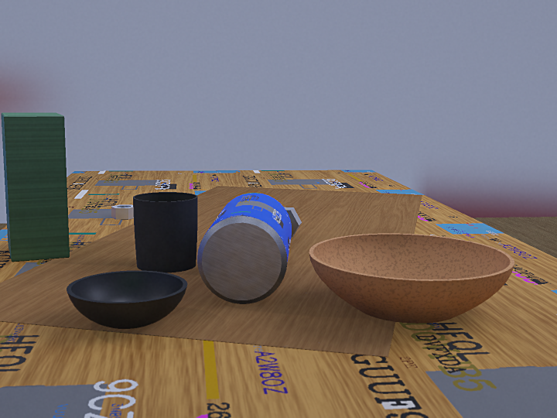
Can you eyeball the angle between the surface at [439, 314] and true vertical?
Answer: 52°
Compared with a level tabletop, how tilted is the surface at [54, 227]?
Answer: 90°
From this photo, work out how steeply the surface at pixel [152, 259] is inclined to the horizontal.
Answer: 87°
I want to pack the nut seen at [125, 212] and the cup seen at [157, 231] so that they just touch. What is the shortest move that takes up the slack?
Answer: 203 mm
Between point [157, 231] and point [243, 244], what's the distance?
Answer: 118 mm
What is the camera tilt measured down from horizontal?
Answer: 10°
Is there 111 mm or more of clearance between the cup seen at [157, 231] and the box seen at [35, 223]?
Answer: No
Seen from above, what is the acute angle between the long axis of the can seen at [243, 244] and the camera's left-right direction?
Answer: 87°
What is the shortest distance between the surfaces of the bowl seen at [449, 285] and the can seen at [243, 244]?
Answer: 16 mm
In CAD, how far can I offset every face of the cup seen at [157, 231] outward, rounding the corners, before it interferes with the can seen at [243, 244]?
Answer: 17 mm
